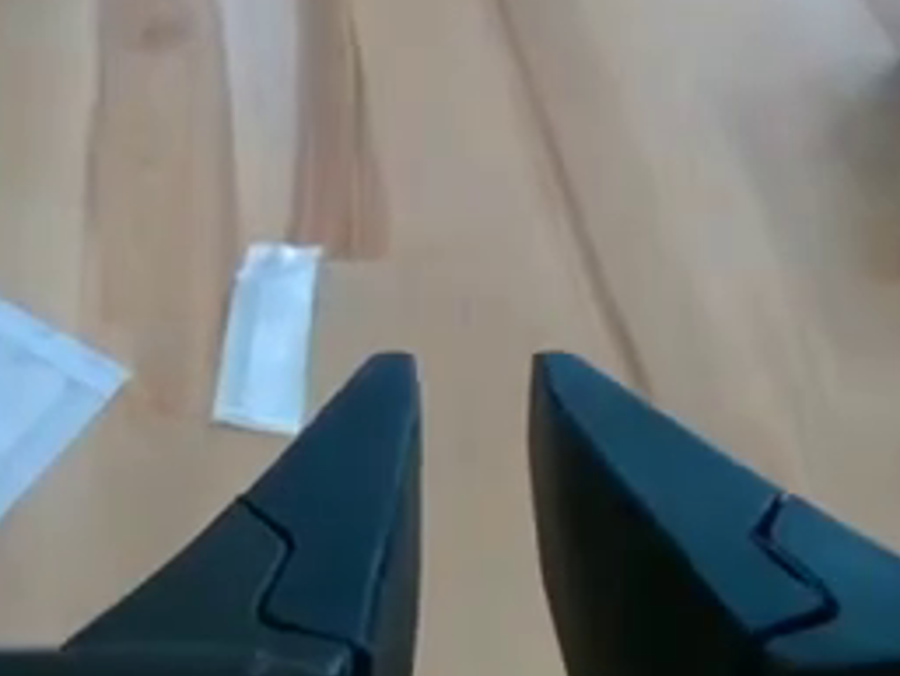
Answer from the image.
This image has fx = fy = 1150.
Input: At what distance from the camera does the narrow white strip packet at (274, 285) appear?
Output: 30.9cm.
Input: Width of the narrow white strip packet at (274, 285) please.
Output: 2.3cm.
